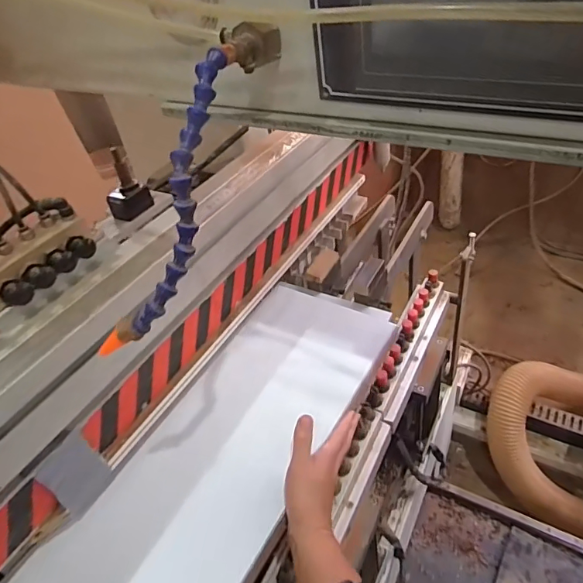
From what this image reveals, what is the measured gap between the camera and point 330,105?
37.9 cm

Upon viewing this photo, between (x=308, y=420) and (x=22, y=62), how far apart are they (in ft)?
1.829

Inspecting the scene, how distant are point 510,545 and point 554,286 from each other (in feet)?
4.181

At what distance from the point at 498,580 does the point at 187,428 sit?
85.2 centimetres

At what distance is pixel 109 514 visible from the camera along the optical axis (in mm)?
568

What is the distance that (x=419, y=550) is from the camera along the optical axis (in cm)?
111.0

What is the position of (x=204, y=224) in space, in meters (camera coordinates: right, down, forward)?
(-0.108, -0.090, 0.593)

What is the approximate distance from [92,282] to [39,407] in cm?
12.8

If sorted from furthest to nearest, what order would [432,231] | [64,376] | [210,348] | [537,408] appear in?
[432,231] > [537,408] > [210,348] > [64,376]

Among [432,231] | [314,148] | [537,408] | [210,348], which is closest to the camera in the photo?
[210,348]

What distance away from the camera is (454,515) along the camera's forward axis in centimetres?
115.4

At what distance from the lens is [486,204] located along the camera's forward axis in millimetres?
2145

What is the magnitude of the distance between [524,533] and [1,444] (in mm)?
1096

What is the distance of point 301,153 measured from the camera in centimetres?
74.3

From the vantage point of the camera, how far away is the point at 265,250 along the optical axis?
725 millimetres

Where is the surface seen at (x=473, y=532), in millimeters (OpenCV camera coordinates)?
(440, 564, 1118)

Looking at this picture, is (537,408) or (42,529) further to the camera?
(537,408)

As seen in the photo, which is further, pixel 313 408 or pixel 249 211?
pixel 249 211

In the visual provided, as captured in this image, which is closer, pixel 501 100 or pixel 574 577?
pixel 501 100

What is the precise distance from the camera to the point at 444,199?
7.321 ft

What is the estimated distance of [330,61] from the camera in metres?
0.349

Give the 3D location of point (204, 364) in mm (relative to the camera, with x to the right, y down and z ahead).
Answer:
(-115, 94, 651)

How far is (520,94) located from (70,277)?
1.528 ft
